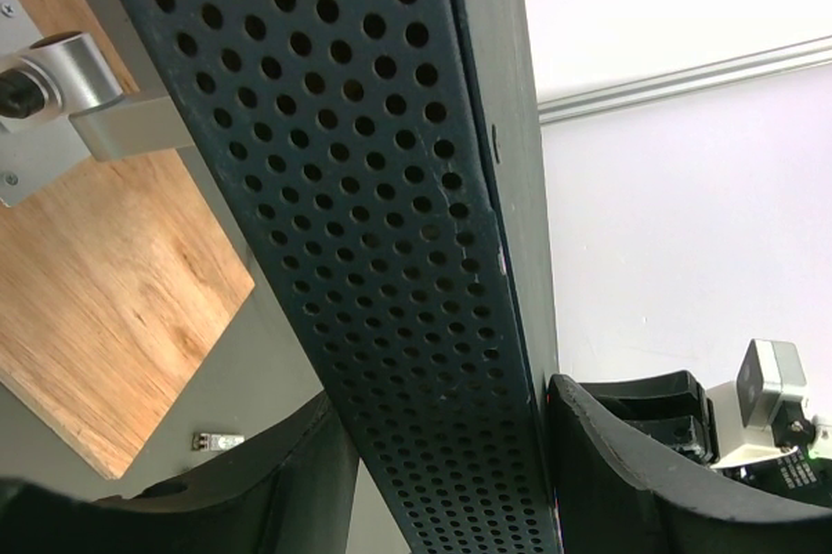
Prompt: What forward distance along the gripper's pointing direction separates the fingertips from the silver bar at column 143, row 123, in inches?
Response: 7.7

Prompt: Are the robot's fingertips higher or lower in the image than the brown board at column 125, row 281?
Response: lower

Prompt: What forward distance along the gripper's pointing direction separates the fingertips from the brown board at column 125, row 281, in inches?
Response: 7.1

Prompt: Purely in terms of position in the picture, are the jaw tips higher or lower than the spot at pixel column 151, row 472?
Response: higher

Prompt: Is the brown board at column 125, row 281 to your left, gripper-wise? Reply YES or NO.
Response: YES

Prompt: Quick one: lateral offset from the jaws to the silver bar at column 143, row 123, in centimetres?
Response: 17.7 to the left

